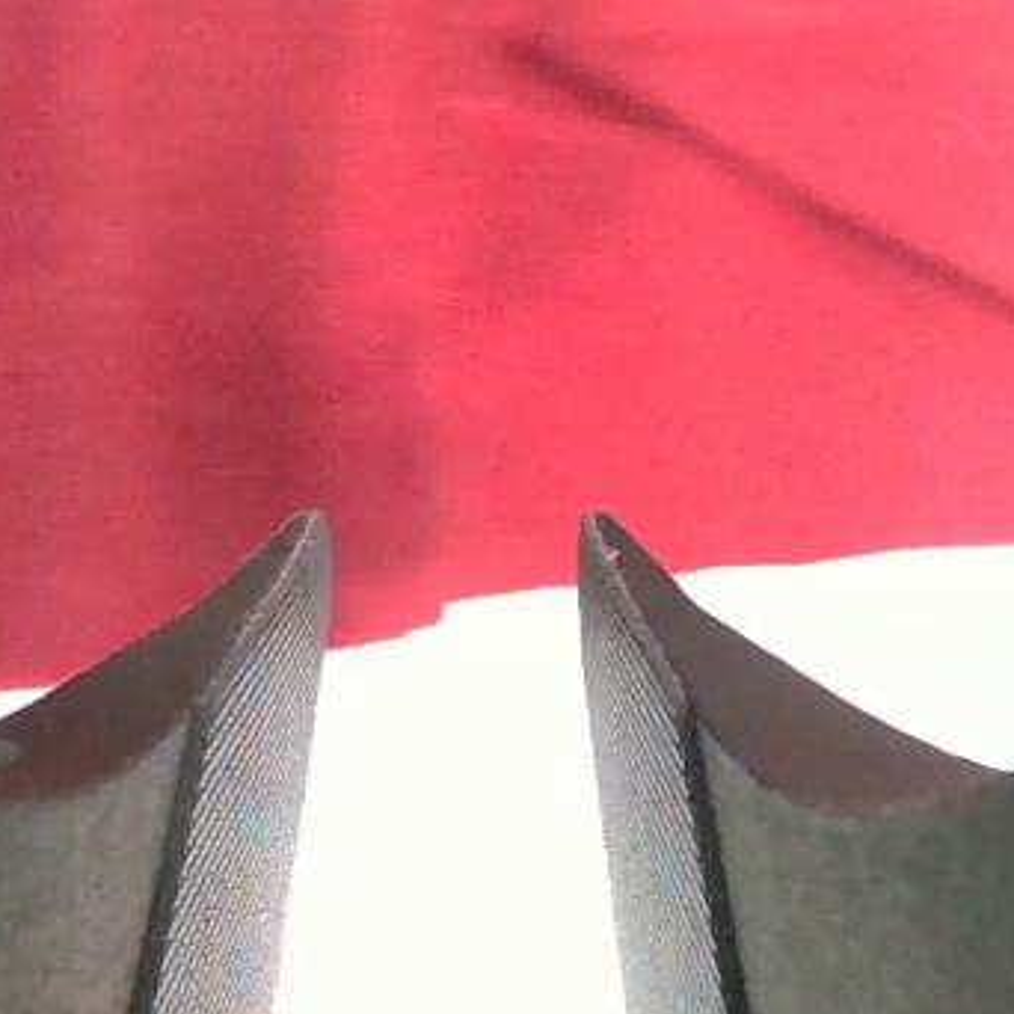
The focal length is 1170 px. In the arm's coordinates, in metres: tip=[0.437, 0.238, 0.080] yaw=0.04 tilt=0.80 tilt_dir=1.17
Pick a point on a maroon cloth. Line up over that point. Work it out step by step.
Maroon cloth: at (114, 117)
Where the gripper would land: (316, 445)
Offset right in the image ≈ -0.032 m
Offset up in the image ≈ 0.055 m
Image right, in the arm's axes = (cos(yaw), sin(yaw)) = (cos(0.04), sin(0.04)) = (0.999, 0.040)
Image up, in the arm's axes = (-sin(yaw), cos(yaw)) = (-0.040, 0.999)
Move = offset right · image right + offset up · image up = -0.032 · (0.999, 0.040) + 0.055 · (-0.040, 0.999) = (-0.034, 0.054) m
Target = tip + move = (0.437, 0.238) + (-0.034, 0.054) = (0.403, 0.292) m
Length of the move = √((-0.034)² + 0.054²) = 0.064 m
Lined up already (within 0.02 m)? 0.064 ≥ 0.02, so no
